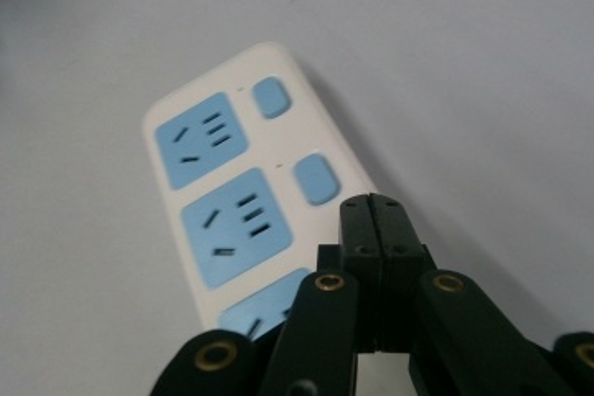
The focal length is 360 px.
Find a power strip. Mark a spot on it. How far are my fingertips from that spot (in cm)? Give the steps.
Where the fingertips would meet: pixel (359, 218), depth ≈ 11.2 cm
Power strip: pixel (259, 170), depth ≈ 12.9 cm
Forward = object depth - fingertip depth = 12.9 - 11.2 = 1.7 cm
Right of the fingertips ≈ -3.4 cm
Down from the fingertips ≈ -1.6 cm
Total distance = sqrt(forward^2 + right^2 + down^2) = sqrt(1.7^2 + (-3.4)^2 + (-1.6)^2) = 4.1 cm
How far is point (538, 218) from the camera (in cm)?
12.9
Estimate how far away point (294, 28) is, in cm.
19.3
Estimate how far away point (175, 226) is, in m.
0.130
